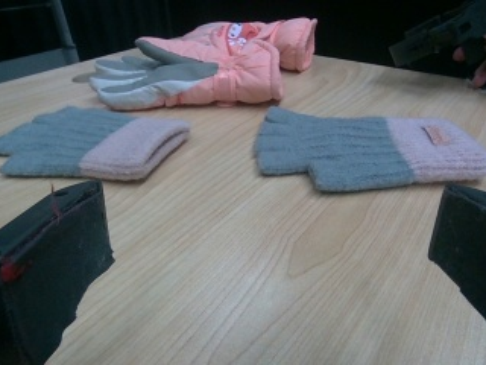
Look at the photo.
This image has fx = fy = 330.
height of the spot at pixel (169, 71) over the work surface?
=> Around 3.5cm
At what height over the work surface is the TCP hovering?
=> Around 6.0cm
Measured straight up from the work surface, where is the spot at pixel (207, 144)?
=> Around 0.0cm
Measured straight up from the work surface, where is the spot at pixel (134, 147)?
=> Around 1.9cm
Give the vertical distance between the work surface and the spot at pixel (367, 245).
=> Around 0.0cm
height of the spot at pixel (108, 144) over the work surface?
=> Around 1.7cm
